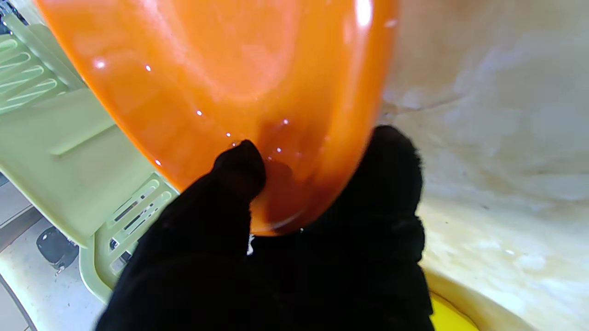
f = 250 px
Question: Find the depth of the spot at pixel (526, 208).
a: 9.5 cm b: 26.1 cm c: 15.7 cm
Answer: a

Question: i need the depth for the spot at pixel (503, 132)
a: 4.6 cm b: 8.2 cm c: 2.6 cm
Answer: b

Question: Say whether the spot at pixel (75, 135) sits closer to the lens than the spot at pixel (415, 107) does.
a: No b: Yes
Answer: a

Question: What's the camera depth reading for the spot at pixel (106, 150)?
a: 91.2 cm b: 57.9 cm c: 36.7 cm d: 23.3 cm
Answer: d

